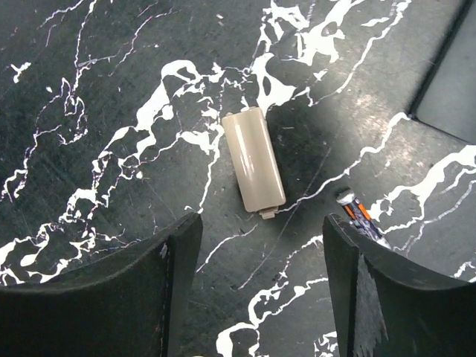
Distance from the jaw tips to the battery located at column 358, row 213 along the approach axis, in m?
0.018 metres more.

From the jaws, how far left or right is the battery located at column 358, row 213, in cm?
5.3 centimetres to the right or so.

